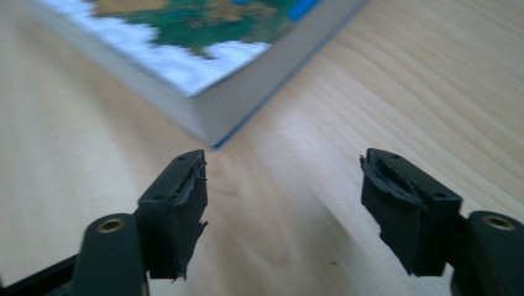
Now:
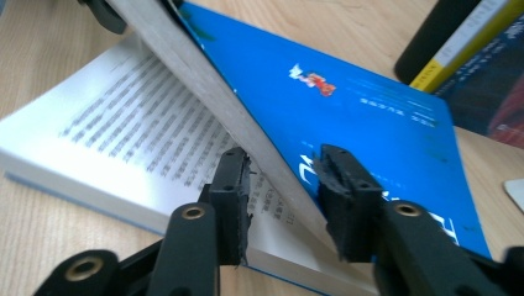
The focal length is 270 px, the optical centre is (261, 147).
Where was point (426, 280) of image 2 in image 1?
on the gripper
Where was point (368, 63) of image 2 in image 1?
out of view
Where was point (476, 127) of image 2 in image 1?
out of view
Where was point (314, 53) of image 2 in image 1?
out of view
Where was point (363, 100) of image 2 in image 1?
out of view
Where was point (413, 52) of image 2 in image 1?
out of view
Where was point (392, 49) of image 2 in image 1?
out of view
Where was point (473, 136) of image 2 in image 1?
out of view
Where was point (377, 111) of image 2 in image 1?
out of view
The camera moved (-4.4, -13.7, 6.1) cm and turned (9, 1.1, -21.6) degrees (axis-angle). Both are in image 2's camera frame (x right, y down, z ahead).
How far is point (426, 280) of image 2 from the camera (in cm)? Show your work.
Match in image 1: it moves with the camera, so can't triangulate
Estimated depth: about 4.8 cm
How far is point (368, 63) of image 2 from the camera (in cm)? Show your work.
Match in image 1: out of view, so can't triangulate
Estimated depth: about 28.4 cm
